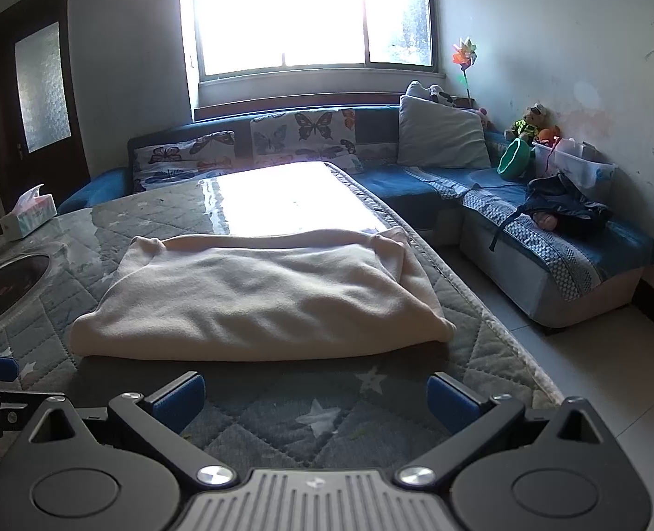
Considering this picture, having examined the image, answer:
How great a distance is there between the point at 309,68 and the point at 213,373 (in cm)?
286.4

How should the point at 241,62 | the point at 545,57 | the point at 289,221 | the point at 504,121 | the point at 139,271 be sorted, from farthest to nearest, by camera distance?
the point at 241,62 → the point at 504,121 → the point at 545,57 → the point at 289,221 → the point at 139,271

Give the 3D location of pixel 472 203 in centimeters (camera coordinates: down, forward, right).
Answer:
(-30.0, 148.6, 68.1)

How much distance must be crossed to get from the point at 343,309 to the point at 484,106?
8.876 ft

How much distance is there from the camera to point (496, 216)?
1325 mm

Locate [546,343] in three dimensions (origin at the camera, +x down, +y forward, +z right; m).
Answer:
(0.287, 1.110, 0.864)

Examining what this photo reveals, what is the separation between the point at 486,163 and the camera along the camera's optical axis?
1.95 m

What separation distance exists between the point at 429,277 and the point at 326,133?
5.903ft

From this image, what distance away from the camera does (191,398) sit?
10.7 cm

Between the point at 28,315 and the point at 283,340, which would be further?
the point at 28,315

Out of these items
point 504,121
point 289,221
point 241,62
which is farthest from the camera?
point 241,62

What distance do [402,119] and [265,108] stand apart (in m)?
0.93

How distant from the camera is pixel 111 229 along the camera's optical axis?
46.9cm

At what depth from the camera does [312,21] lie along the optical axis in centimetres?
236.7

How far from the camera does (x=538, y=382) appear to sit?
178mm

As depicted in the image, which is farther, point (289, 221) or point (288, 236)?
point (289, 221)

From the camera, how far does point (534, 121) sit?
5.682 feet

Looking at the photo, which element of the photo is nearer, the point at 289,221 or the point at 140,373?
the point at 140,373

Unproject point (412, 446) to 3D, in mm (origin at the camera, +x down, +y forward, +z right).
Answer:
(92, 154, 45)

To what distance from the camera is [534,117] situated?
1.72 meters

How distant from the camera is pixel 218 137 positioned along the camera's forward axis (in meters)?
1.80

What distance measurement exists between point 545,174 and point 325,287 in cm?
178.7

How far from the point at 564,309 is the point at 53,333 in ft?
4.71
